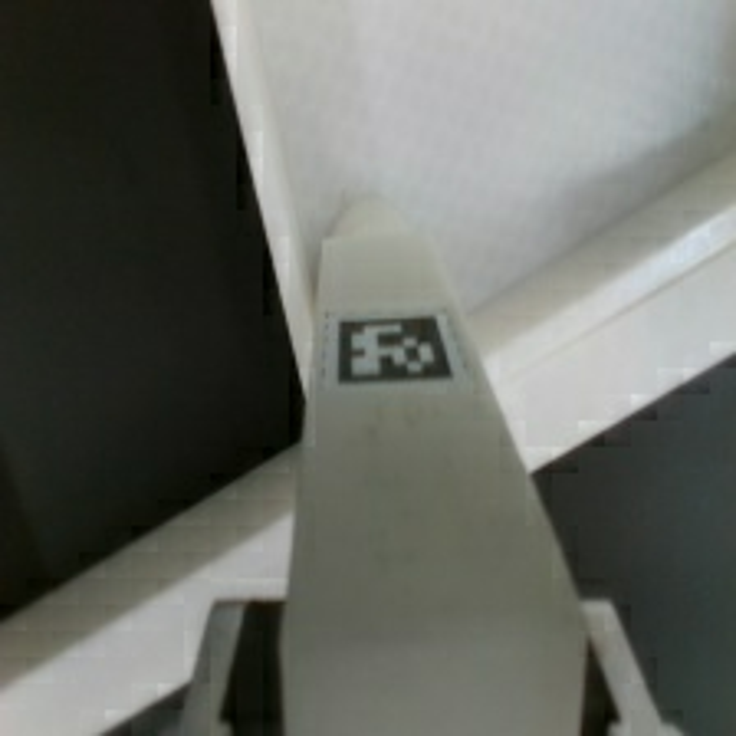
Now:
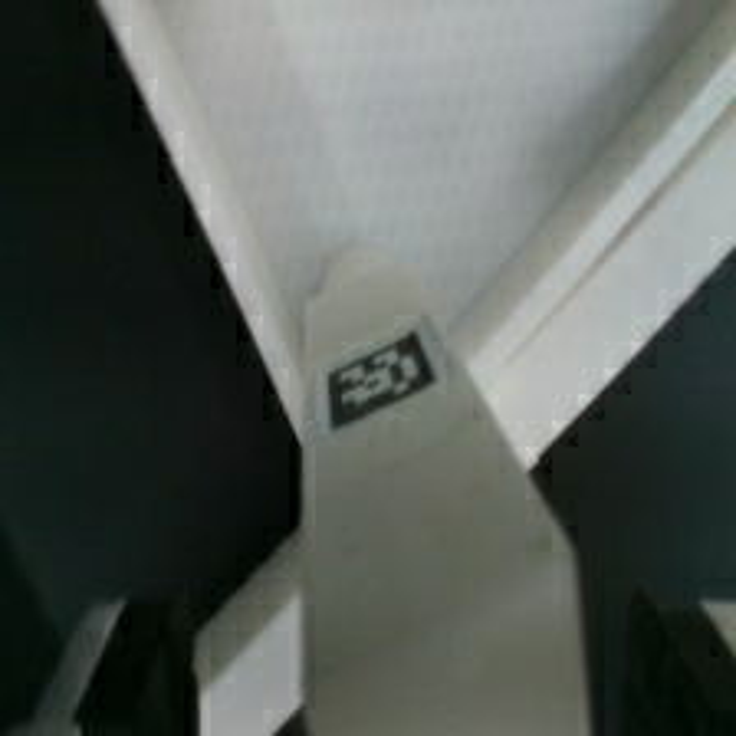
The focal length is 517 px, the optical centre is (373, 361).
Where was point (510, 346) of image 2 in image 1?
[512, 364]
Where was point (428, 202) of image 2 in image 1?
[450, 188]
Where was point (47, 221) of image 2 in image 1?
[60, 27]
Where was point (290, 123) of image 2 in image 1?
[328, 45]
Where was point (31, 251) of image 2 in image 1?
[38, 50]
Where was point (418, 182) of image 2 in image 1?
[444, 164]
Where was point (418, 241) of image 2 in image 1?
[435, 222]
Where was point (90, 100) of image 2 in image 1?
out of view
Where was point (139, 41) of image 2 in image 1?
out of view
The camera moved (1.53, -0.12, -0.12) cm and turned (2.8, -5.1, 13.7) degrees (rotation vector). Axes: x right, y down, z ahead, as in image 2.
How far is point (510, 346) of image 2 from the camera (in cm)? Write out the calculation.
In image 1: (512, 364)
Lens distortion: small
With the camera's turn undone = (512, 364) rotated by (-2.8, 5.1, -13.7) degrees = (562, 350)
Disparity in x = 562 - 510 = 52 px
Pixels from centre = 562 - 373 = 189 px
Depth = (focal length · move right - pixels from centre · move ahead) / disparity = (517 · 1.53 - 189 · (-0.12)) / 52 = (791.01 - (-22.68)) / 52 = 813.69 / 52 = 15.6 cm
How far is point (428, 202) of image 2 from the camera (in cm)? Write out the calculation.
In image 1: (450, 188)
Lens distortion: small, but non-square pixels can throw off triangulation
Depth by eye ≈ 17.7 cm
